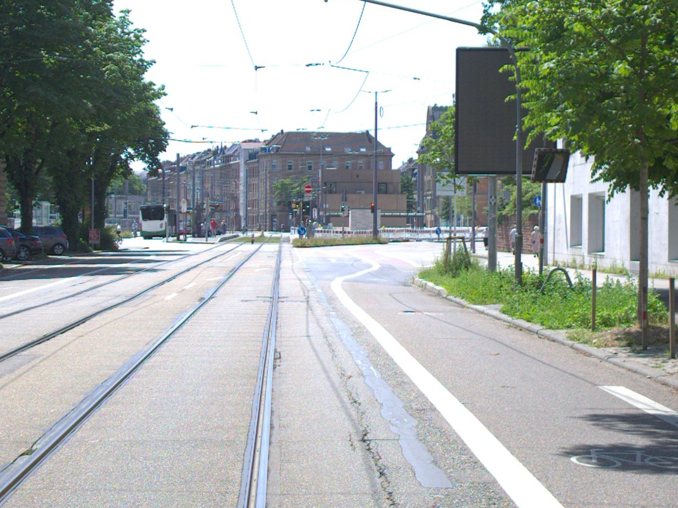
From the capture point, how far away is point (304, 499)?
9.71 m

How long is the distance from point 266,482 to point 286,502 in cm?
93

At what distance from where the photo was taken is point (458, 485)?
33.4ft

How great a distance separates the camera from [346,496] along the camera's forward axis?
9.72m

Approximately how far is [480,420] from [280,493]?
13.6 ft

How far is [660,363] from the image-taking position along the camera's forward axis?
19416 millimetres

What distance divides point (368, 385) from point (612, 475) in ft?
19.1

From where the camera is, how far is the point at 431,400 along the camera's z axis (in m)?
15.0

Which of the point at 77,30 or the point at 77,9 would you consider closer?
the point at 77,30

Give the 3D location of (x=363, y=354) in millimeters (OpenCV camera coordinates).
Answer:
(295, 1187, 20225)

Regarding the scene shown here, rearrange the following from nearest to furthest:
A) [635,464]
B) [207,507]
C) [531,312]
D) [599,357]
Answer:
1. [207,507]
2. [635,464]
3. [599,357]
4. [531,312]

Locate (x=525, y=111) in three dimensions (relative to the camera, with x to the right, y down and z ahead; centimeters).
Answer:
(454, -343, 4132)

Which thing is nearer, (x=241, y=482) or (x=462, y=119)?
(x=241, y=482)

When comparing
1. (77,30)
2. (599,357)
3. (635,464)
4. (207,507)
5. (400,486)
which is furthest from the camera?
(77,30)

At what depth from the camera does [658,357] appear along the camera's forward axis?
20.2 m

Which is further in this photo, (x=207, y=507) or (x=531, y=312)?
(x=531, y=312)

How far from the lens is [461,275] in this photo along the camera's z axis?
45977mm

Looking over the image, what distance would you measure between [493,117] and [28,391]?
2703cm

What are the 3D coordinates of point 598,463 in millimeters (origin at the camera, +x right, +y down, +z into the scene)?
(1715, 1379, 11259)

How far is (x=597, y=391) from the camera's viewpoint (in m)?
16.3

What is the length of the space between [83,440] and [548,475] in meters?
3.64

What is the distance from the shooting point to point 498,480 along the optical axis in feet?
34.2

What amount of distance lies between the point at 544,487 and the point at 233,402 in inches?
204
